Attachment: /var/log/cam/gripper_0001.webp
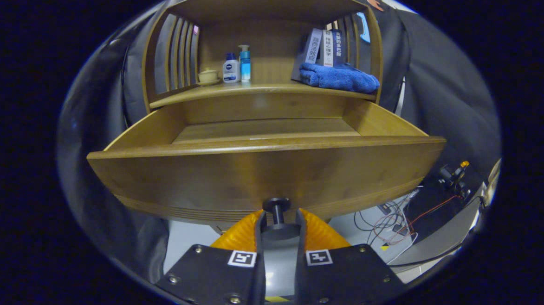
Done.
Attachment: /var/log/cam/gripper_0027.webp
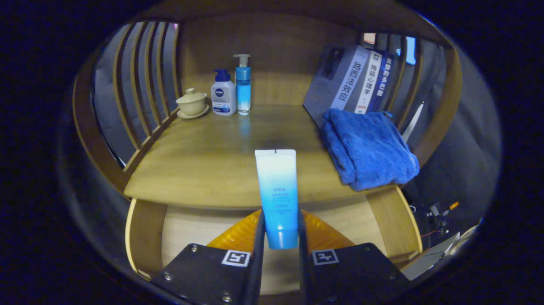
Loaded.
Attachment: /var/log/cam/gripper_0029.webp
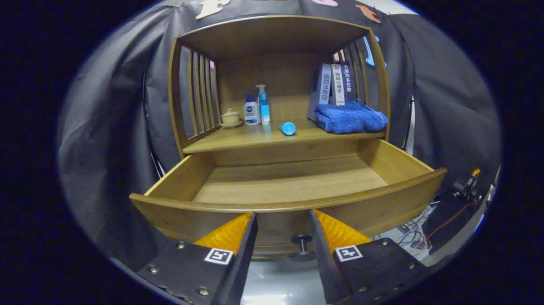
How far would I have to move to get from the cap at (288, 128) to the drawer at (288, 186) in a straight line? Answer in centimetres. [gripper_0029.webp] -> The distance is about 16.3 cm.
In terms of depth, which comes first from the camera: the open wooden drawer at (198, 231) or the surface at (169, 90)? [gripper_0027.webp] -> I'd say the open wooden drawer at (198, 231).
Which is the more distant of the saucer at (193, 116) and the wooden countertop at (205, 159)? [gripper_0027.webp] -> Probably the saucer.
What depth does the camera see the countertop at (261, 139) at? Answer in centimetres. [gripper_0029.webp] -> Its depth is about 35.8 cm.
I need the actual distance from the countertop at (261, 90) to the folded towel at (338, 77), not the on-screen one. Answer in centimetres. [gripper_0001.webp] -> Straight line: 16.9 cm.
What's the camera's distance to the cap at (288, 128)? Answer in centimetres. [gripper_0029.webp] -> About 35.4 cm from the camera.
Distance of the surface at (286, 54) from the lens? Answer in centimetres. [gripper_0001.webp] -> It's 51.1 cm away.
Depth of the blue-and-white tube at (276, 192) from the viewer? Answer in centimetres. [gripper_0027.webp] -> The depth is 12.6 cm.
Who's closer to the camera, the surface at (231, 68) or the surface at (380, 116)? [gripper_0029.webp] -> Closer: the surface at (380, 116)
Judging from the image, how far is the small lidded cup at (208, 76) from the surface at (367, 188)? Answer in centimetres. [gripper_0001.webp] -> roughly 58.4 cm
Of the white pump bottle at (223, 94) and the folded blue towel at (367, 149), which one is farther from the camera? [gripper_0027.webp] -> The white pump bottle is the more distant one.
